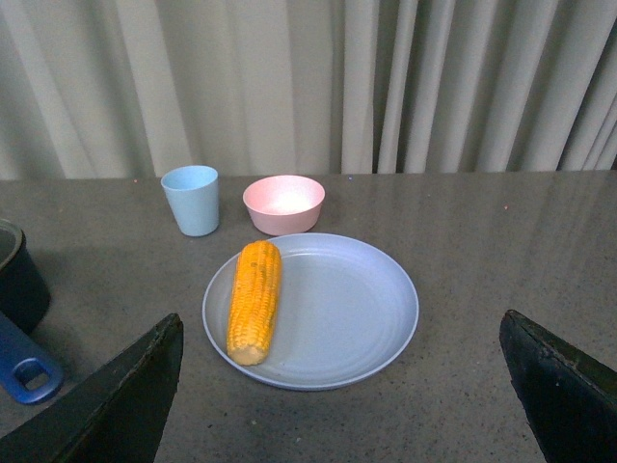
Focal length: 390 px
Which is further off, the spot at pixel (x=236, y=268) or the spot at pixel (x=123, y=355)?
spot at pixel (x=236, y=268)
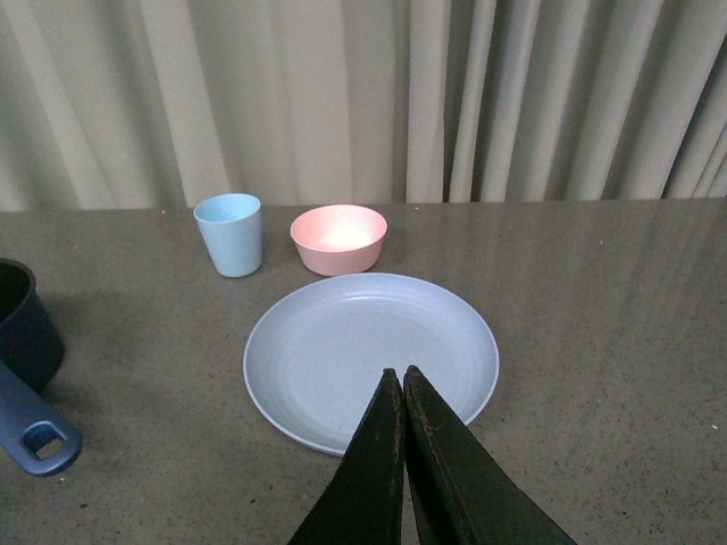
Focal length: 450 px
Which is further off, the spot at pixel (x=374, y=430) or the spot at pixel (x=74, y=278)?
spot at pixel (x=74, y=278)
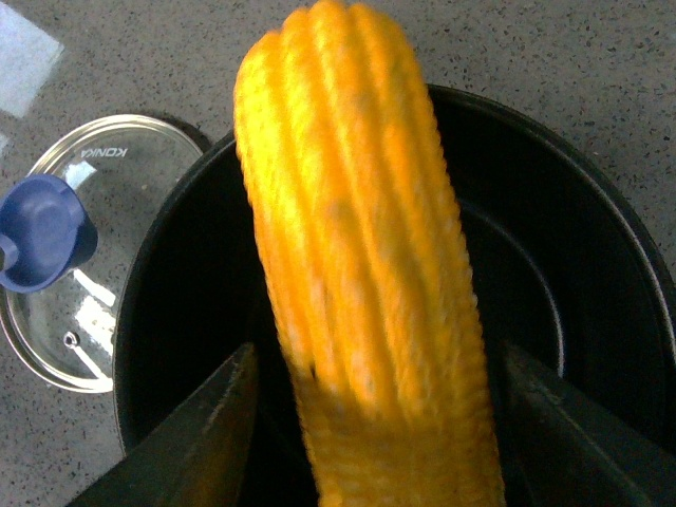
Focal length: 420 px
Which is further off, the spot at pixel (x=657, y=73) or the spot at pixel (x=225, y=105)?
spot at pixel (x=225, y=105)
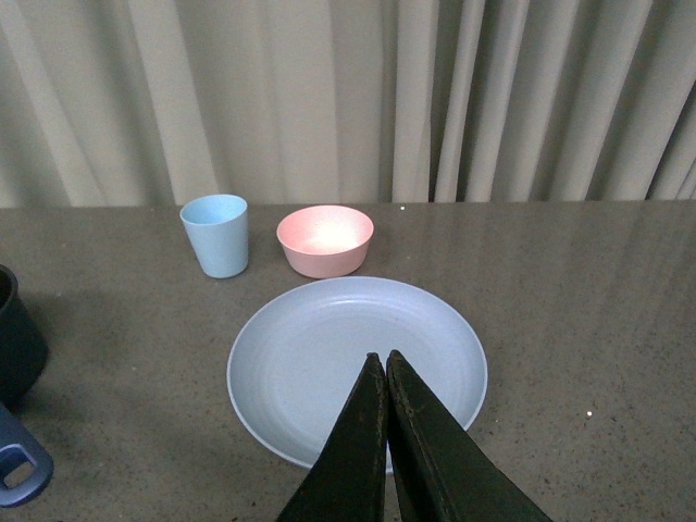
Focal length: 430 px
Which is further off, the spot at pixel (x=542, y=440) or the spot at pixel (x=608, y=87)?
spot at pixel (x=608, y=87)
